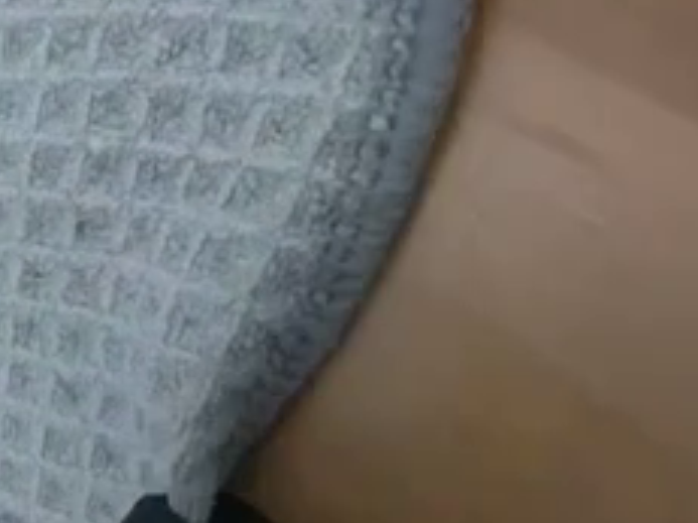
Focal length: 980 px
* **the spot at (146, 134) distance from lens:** 4 inches.
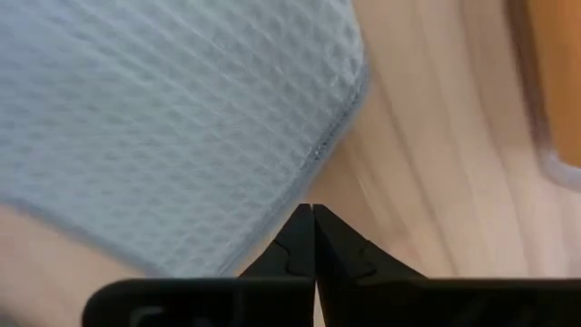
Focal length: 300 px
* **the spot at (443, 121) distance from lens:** 5 inches.
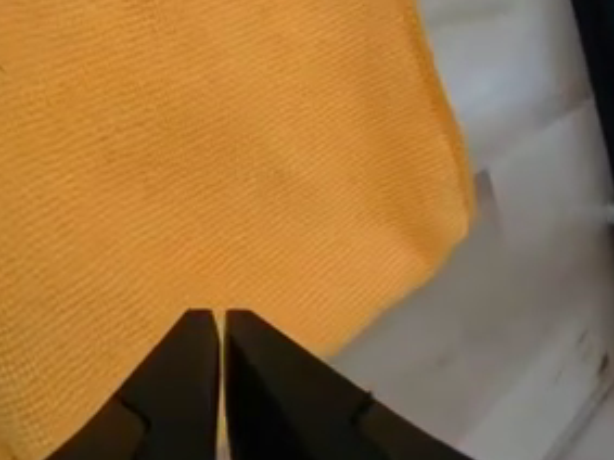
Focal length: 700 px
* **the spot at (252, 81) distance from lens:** 8 inches.
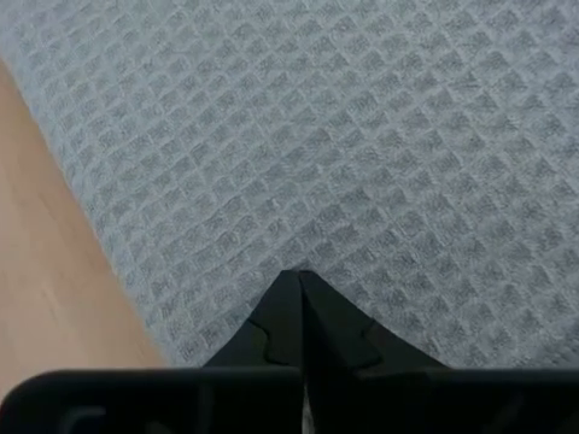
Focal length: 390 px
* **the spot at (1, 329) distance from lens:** 5 inches.
